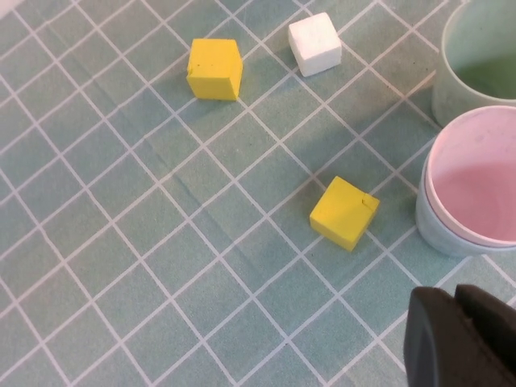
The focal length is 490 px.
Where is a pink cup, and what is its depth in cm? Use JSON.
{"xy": [470, 179], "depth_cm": 34.5}
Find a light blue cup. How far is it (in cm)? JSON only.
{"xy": [438, 235], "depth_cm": 29.8}
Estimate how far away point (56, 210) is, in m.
0.41
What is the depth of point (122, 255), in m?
0.39
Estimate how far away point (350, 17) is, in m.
0.42
